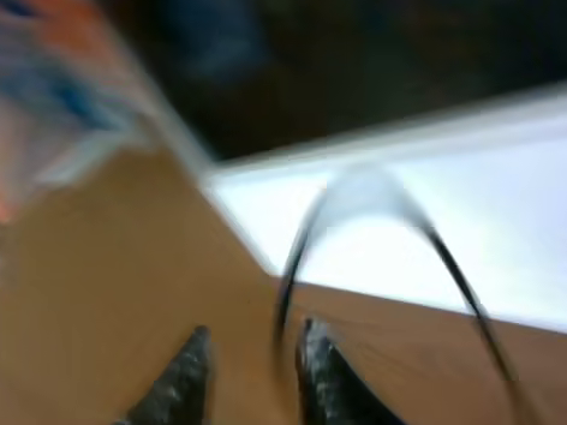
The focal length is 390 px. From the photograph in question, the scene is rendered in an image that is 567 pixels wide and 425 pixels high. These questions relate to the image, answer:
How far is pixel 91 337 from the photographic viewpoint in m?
0.868

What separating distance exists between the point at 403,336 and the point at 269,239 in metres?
0.361

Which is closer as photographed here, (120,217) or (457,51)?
(457,51)

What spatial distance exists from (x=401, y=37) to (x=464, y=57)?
0.265ft

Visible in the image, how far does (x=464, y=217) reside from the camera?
590 mm

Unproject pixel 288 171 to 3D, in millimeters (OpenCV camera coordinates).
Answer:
(8, -77, 731)

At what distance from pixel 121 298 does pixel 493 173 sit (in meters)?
0.812

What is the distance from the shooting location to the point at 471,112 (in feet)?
1.622

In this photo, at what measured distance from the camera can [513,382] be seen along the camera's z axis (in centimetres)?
59.4

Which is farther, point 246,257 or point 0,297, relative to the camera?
point 246,257

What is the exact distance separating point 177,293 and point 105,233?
0.240m

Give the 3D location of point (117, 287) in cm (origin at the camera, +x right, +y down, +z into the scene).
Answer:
(-40.5, 18.3, 91.3)

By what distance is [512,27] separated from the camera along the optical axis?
0.438 m

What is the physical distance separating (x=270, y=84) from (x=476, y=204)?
37.6 centimetres

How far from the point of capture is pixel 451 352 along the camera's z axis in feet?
2.218

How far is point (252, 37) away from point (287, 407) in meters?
0.683

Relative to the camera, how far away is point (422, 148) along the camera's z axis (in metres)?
0.545

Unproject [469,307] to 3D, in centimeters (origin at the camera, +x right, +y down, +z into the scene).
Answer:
(32.4, 16.8, 71.6)

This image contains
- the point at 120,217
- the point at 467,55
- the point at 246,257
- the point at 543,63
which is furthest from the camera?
the point at 246,257

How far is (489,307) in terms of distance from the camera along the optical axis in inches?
27.11

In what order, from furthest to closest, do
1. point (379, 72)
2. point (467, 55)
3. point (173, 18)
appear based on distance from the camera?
point (173, 18) → point (379, 72) → point (467, 55)

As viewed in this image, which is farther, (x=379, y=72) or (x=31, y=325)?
(x=31, y=325)

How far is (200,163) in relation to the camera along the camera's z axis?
0.953m
